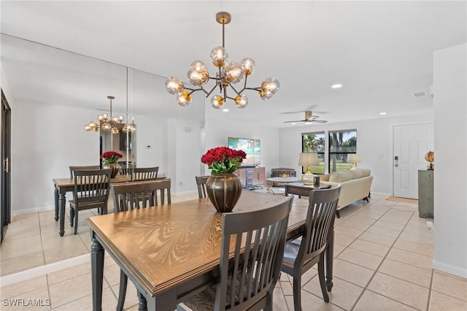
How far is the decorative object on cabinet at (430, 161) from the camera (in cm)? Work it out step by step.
Opposite edges: (429, 150), (429, 169)
Physical size ≈ 35.6 cm
Size in pixels = 169 - 150 = 19 px
Focal length ≈ 220 px
Distance from the camera = focal length · physical size / size in pixels = 220 · 35.6 / 19 = 412.2 cm
